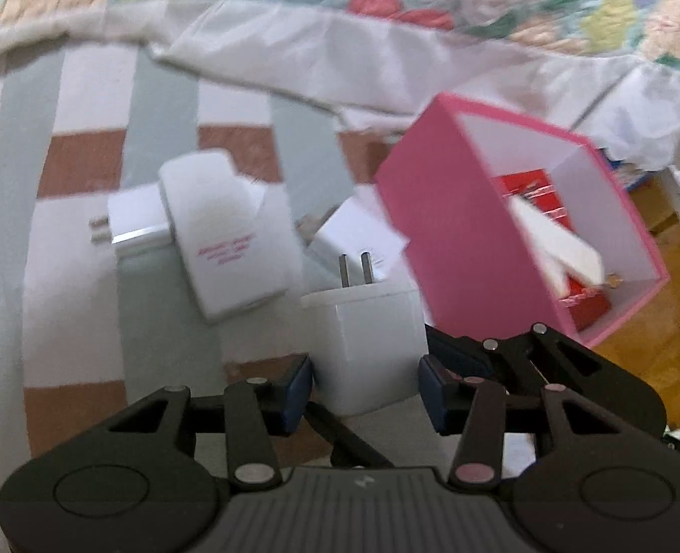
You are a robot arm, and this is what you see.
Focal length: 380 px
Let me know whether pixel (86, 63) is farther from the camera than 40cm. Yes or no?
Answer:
no
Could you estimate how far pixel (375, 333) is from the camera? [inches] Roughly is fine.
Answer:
5in or so.
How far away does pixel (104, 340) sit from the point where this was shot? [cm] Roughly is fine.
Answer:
Estimated at 20cm.
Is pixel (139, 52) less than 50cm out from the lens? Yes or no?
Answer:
yes
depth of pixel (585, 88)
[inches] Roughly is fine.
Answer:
Close to 15in.
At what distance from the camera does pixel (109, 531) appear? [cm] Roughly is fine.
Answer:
4cm, roughly.
